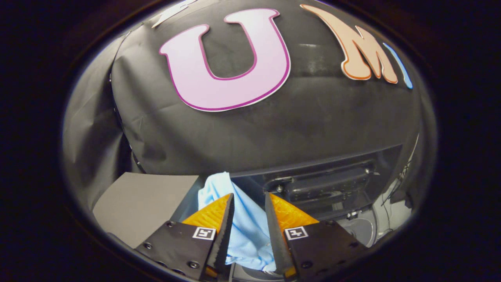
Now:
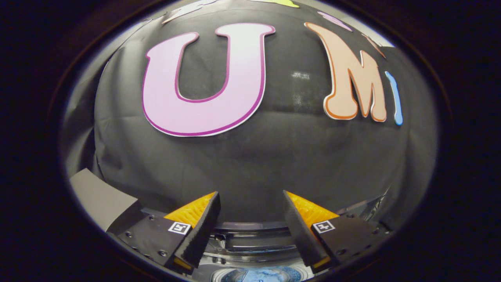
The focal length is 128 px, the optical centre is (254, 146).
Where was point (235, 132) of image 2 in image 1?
[273, 97]
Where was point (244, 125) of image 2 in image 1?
[280, 90]
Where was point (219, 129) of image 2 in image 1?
[259, 98]
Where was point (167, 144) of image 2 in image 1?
[211, 122]
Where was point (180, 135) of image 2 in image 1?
[224, 109]
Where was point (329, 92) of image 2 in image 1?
[344, 58]
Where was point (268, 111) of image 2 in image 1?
[296, 77]
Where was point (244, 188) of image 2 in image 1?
[288, 148]
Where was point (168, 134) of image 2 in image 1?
[211, 111]
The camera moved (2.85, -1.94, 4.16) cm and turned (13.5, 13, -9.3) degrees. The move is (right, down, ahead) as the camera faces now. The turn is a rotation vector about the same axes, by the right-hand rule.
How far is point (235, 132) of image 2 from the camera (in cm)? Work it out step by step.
In image 1: (273, 97)
Lens distortion: too large to triangulate
Estimated depth ≈ 22.5 cm
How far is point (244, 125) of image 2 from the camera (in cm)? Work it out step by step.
In image 1: (280, 90)
Lens distortion: too large to triangulate
Estimated depth ≈ 22.2 cm
